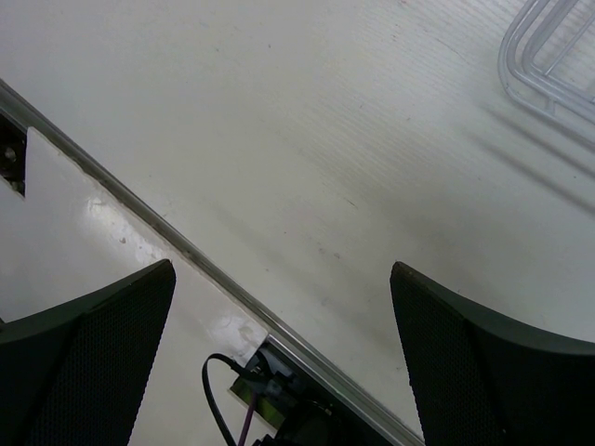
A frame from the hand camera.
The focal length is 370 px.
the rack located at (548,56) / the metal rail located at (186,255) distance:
0.371 m
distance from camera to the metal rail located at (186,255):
0.418 m
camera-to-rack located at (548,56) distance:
0.220 m
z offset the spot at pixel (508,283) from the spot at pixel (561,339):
0.199 m
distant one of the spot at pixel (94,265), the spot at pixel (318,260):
the spot at pixel (94,265)
